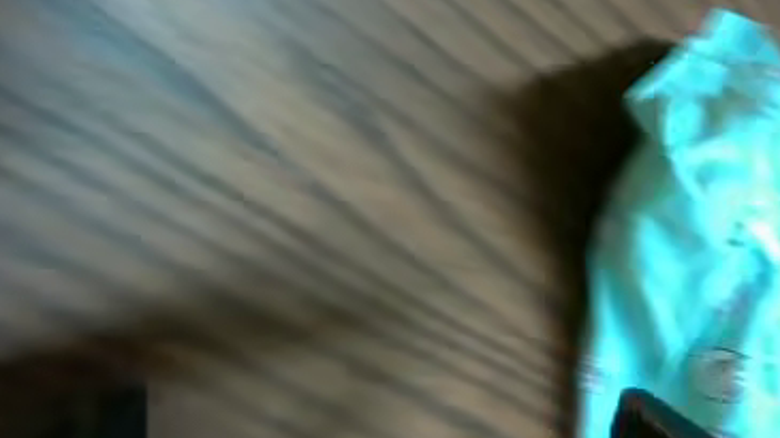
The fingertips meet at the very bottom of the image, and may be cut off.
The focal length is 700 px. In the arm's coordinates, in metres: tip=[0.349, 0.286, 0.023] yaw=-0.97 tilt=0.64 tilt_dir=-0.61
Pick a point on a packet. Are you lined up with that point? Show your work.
Packet: pixel (714, 283)
Where the gripper would land if lowered vertically: (279, 348)
Error right in the image: about 0.076 m
Error up in the image: about 0.006 m
Image right, in the arm's axes = (cos(yaw), sin(yaw)) = (cos(-0.97), sin(-0.97)) = (0.565, -0.825)
Image up, in the arm's axes = (-sin(yaw), cos(yaw)) = (0.825, 0.565)
Move = error right * image right + error up * image up = 0.076 * (0.565, -0.825) + 0.006 * (0.825, 0.565) = (0.048, -0.059) m
New position = tip + move = (0.349, 0.286) + (0.048, -0.059) = (0.397, 0.227) m
Distance to move = sqrt(0.048^2 + (-0.059)^2) = 0.076 m
Lined up (within 0.02 m)? 0.076 >= 0.02, so no
